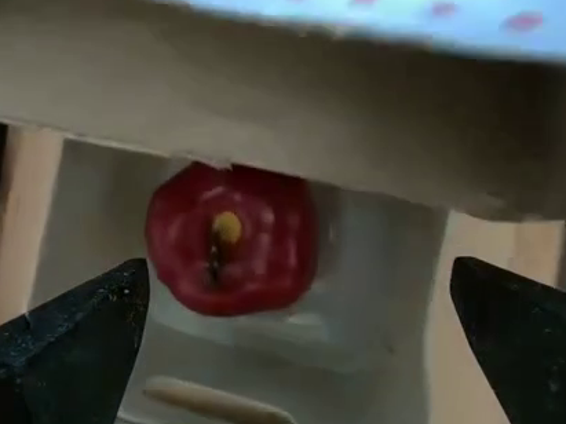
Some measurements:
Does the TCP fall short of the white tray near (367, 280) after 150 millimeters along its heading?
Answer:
no
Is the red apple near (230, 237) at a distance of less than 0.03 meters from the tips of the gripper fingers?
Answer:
no
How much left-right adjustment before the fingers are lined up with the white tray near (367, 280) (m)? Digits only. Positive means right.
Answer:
+0.041
